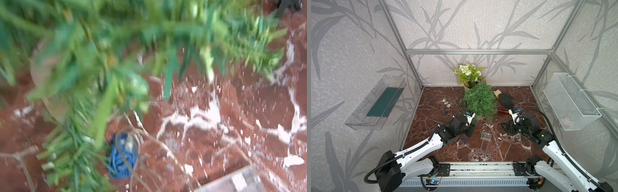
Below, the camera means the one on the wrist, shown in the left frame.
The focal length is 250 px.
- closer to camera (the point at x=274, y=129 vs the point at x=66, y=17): point at x=66, y=17
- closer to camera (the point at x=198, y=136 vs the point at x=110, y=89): point at x=110, y=89
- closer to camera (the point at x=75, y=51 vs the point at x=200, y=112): point at x=75, y=51
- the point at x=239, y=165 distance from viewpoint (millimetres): 270
